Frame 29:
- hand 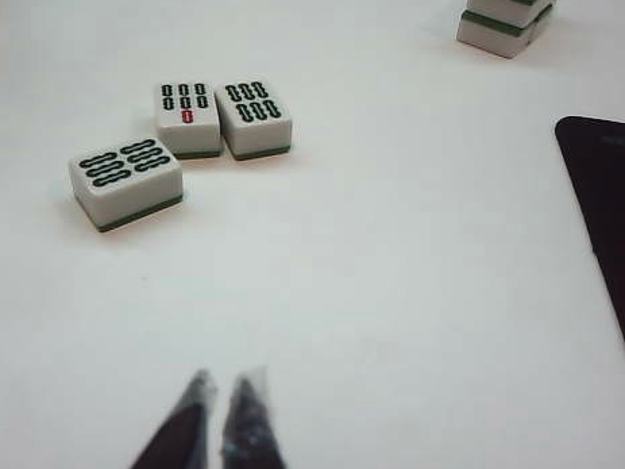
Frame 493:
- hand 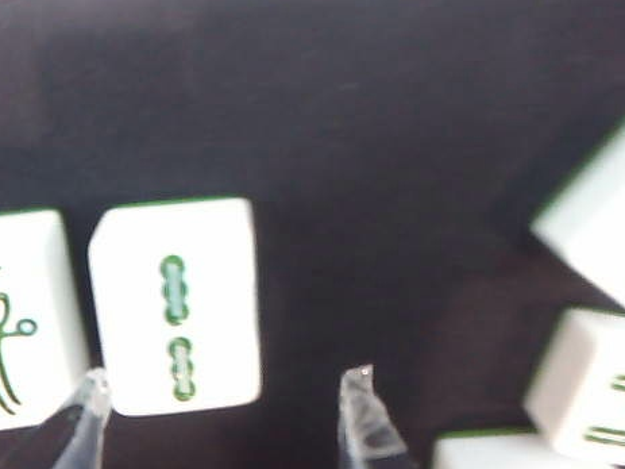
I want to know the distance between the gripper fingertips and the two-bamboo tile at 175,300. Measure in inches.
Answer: 1.5 inches
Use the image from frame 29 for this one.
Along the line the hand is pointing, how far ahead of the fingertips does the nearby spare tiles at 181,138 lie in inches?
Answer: 8.6 inches
